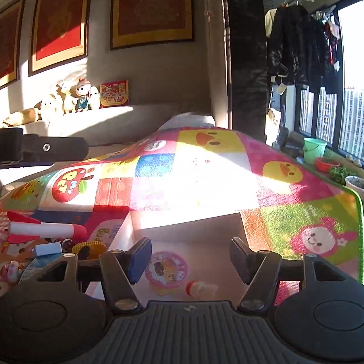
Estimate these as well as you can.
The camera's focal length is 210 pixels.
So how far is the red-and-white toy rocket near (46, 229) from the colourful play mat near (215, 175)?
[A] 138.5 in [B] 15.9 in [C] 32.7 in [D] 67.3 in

B

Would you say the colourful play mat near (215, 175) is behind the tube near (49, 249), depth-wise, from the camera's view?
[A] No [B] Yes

B

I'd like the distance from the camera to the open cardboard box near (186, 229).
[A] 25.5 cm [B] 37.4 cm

B

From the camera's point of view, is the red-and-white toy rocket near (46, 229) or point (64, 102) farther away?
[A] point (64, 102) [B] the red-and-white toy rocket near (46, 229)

A

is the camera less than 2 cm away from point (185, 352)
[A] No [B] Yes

A

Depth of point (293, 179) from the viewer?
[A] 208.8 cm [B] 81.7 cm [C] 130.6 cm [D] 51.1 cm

D

